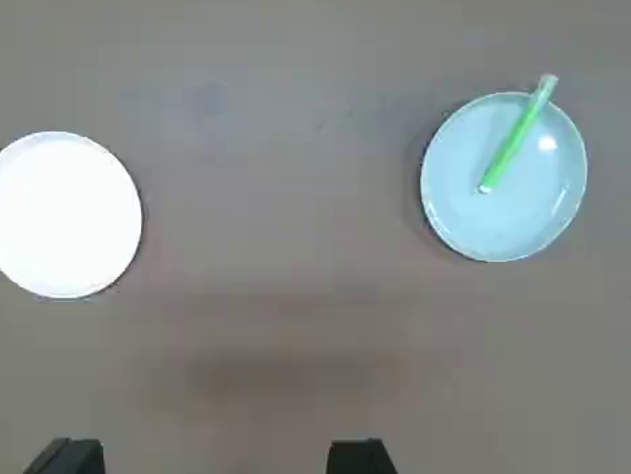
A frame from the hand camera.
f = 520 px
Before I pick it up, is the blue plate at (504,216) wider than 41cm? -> No
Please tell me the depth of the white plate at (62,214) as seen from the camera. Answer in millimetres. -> ~585mm
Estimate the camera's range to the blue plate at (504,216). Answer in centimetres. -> ~59.0cm
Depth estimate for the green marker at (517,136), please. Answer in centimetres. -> ~56.4cm
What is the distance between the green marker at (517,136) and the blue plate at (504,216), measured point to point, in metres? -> ~0.089m
